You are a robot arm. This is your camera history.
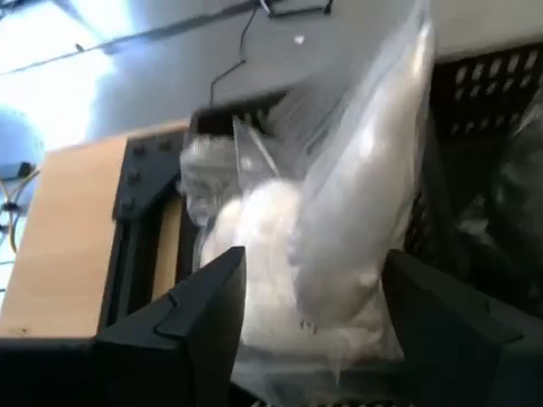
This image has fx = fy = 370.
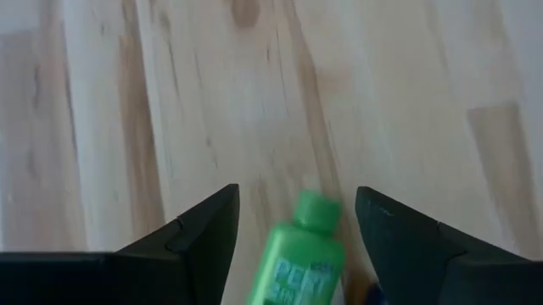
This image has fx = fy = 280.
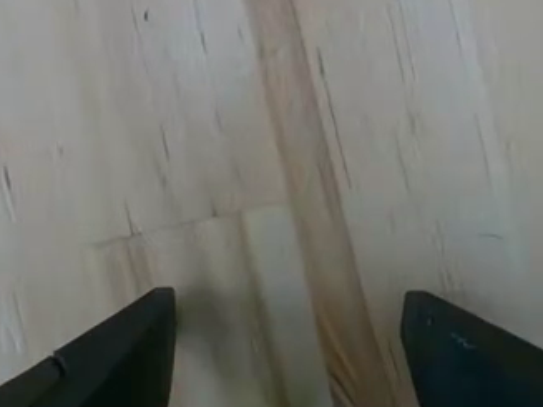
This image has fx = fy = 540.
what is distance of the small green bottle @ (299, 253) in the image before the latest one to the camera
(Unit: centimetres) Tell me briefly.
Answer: Around 12.8 centimetres.
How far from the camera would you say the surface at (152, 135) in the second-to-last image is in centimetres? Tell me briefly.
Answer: I'd estimate 15.9 centimetres.
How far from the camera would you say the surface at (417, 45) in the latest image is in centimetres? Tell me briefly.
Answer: It's 11.4 centimetres away.
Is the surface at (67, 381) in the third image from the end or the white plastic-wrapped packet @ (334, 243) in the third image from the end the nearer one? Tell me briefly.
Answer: Should be the surface at (67, 381) in the third image from the end.
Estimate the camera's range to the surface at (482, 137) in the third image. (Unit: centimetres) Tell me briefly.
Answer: Approximately 11.4 centimetres.
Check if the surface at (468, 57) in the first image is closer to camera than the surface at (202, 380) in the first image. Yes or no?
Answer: No
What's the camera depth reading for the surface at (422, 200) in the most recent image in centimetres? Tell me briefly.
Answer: The depth is 11.3 centimetres.
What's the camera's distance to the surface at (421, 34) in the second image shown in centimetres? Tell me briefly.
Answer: Roughly 17.1 centimetres from the viewpoint.
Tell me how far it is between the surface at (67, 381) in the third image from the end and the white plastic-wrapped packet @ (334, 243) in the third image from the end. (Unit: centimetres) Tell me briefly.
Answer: Somewhere around 7.8 centimetres.
